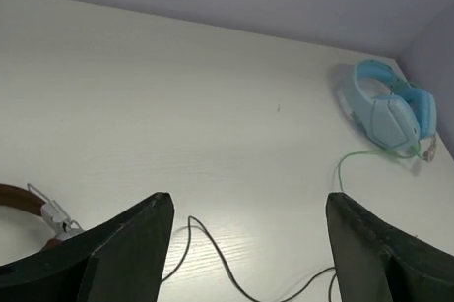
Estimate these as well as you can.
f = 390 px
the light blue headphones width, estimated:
8 in.
